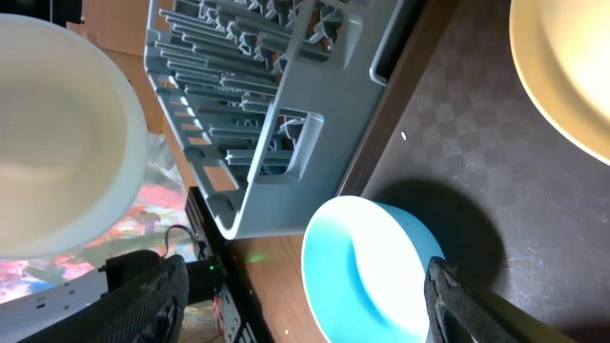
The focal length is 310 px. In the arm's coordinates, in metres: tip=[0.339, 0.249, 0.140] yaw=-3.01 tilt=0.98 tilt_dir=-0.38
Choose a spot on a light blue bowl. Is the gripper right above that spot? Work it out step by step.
Light blue bowl: at (353, 322)
Going straight down, the gripper lands at: (498, 228)
Gap right in the picture ≈ -0.097 m
Gap up in the picture ≈ -0.089 m
Picture right, in the arm's axes = (cos(yaw), sin(yaw)) = (cos(-3.01), sin(-3.01)) = (-0.991, -0.131)
Picture up, in the arm's axes = (-sin(yaw), cos(yaw)) = (0.131, -0.991)
Move = gap right × picture right + gap up × picture up = -0.097 × (-0.991, -0.131) + (-0.089) × (0.131, -0.991) = (0.084, 0.101) m
New position = tip + move = (0.339, 0.249) + (0.084, 0.101) = (0.423, 0.350) m
Distance to move = √(0.084² + 0.101²) = 0.131 m
Lined up (within 0.02 m)? 0.131 ≥ 0.02, so no
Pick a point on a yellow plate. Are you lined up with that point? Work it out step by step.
Yellow plate: at (559, 28)
Going straight down, the gripper lands at: (498, 228)
Gap right in the picture ≈ 0.029 m
Gap up in the picture ≈ 0.109 m
Picture right, in the arm's axes = (cos(yaw), sin(yaw)) = (cos(-3.01), sin(-3.01)) = (-0.991, -0.131)
Picture up, in the arm's axes = (-sin(yaw), cos(yaw)) = (0.131, -0.991)
Move = gap right × picture right + gap up × picture up = 0.029 × (-0.991, -0.131) + 0.109 × (0.131, -0.991) = (-0.014, -0.112) m
New position = tip + move = (0.339, 0.249) + (-0.014, -0.112) = (0.325, 0.137) m
Distance to move = √((-0.014)² + (-0.112)²) = 0.113 m
Lined up (within 0.02 m)? 0.113 ≥ 0.02, so no
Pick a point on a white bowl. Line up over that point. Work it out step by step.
White bowl: at (72, 124)
Going straight down, the gripper lands at: (498, 228)
Gap right in the picture ≈ -0.160 m
Gap up in the picture ≈ 0.061 m
Picture right, in the arm's axes = (cos(yaw), sin(yaw)) = (cos(-3.01), sin(-3.01)) = (-0.991, -0.131)
Picture up, in the arm's axes = (-sin(yaw), cos(yaw)) = (0.131, -0.991)
Move = gap right × picture right + gap up × picture up = -0.160 × (-0.991, -0.131) + 0.061 × (0.131, -0.991) = (0.167, -0.039) m
New position = tip + move = (0.339, 0.249) + (0.167, -0.039) = (0.506, 0.210) m
Distance to move = √(0.167² + (-0.039)²) = 0.171 m
Already lined up (within 0.02 m)? 0.171 ≥ 0.02, so no
